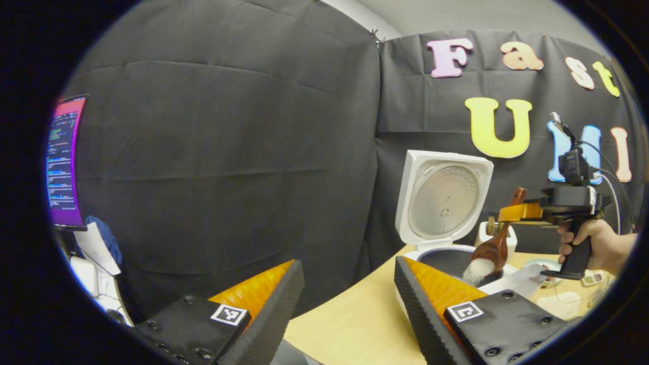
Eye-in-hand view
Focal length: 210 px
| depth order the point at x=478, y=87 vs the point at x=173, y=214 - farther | The point at x=478, y=87. |
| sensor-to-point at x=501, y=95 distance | 62.5 cm. |
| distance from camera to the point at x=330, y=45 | 87.9 cm. |
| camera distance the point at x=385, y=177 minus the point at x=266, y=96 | 46.4 cm. |
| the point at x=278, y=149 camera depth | 76.8 cm. |
